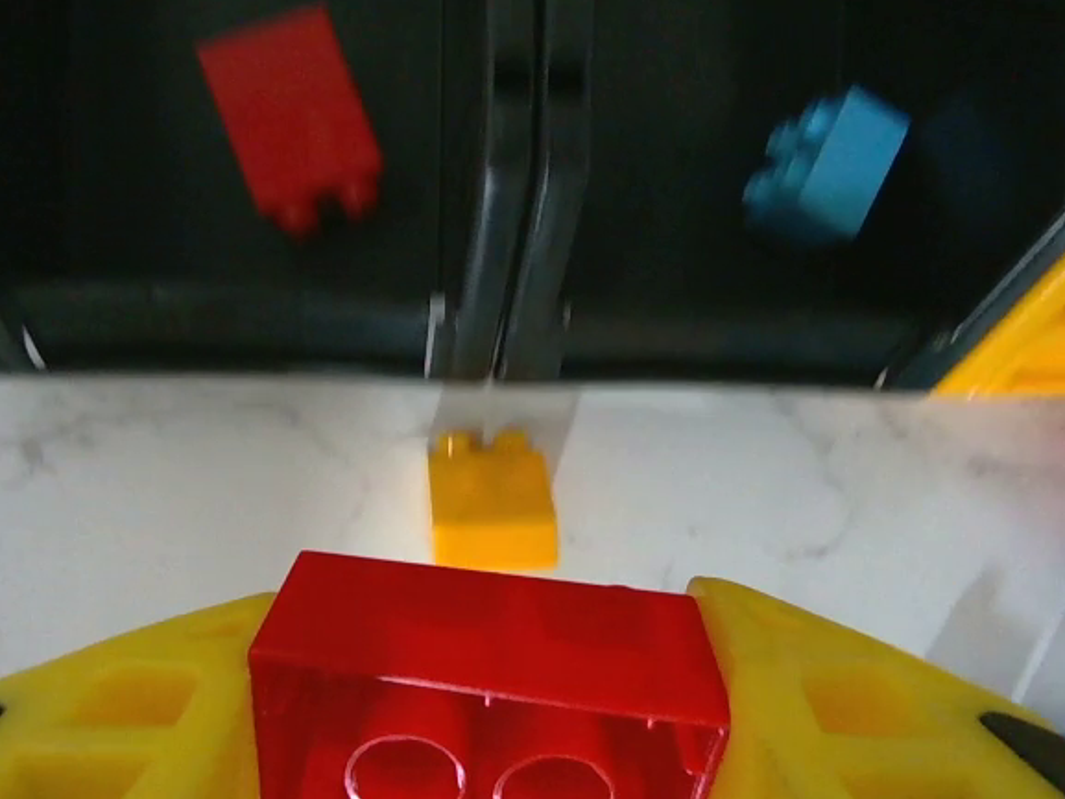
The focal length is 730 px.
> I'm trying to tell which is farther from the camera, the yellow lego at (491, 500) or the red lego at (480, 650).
The yellow lego.
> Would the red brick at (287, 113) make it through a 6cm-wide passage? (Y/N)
Y.
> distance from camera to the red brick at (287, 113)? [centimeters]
About 16.8cm.
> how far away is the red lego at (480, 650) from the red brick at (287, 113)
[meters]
About 0.141m.
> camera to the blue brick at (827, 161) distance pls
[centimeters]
About 18.5cm.
